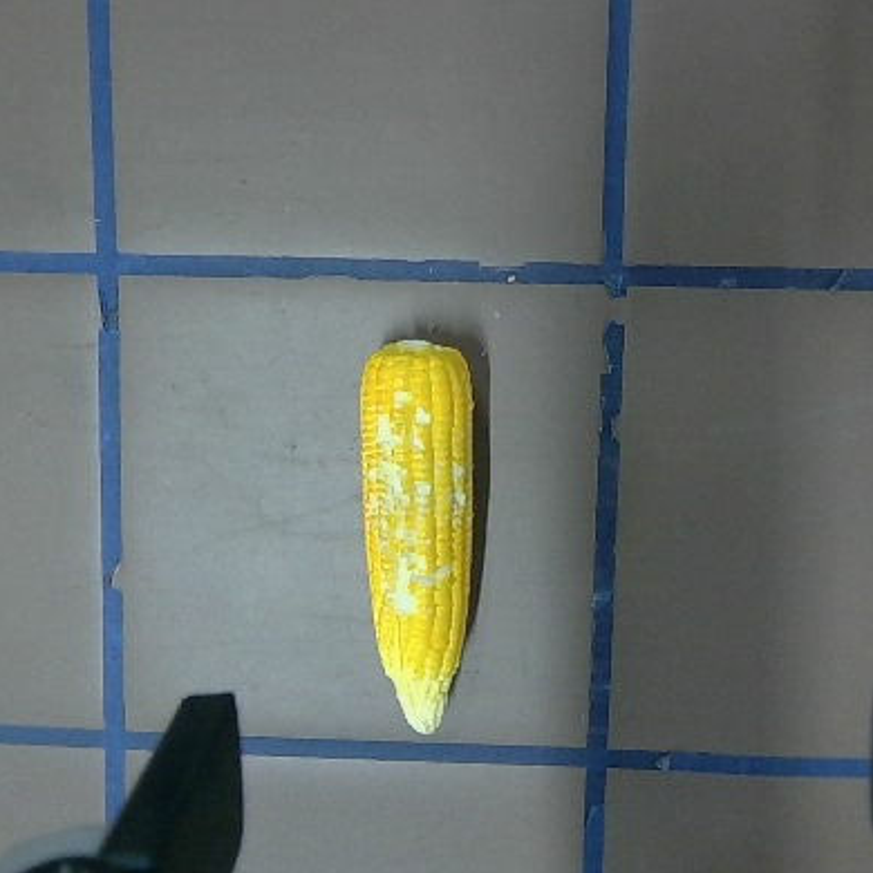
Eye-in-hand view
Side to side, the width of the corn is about 2.1 in.
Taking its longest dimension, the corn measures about 8.0 in.
